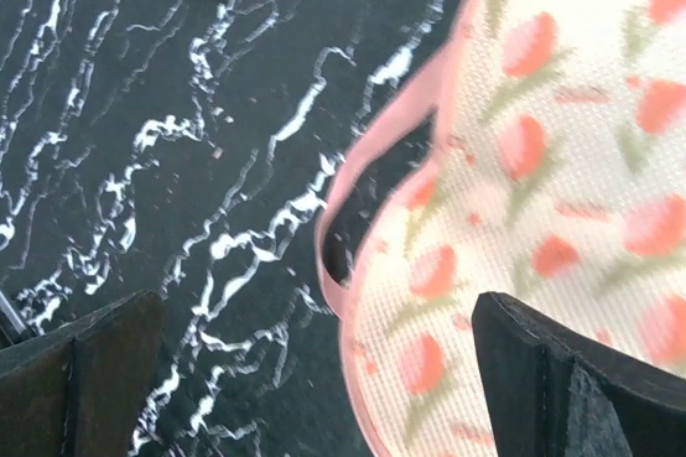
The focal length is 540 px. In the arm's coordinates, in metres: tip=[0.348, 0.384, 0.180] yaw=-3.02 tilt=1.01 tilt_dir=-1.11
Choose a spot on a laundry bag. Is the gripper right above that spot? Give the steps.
Laundry bag: at (635, 191)
Spot straight below the gripper: (450, 284)
Error right in the picture ≈ 0.084 m
Error up in the picture ≈ 0.041 m
Picture right, in the arm's axes = (cos(yaw), sin(yaw)) = (cos(-3.02), sin(-3.02)) = (-0.993, -0.121)
Picture up, in the arm's axes = (-sin(yaw), cos(yaw)) = (0.121, -0.993)
Move = error right × picture right + error up × picture up = 0.084 × (-0.993, -0.121) + 0.041 × (0.121, -0.993) = (-0.078, -0.051) m
Goal = tip + move = (0.348, 0.384) + (-0.078, -0.051) = (0.270, 0.333) m
Distance to move = √((-0.078)² + (-0.051)²) = 0.093 m
Lined up (within 0.02 m)? 0.093 ≥ 0.02, so no
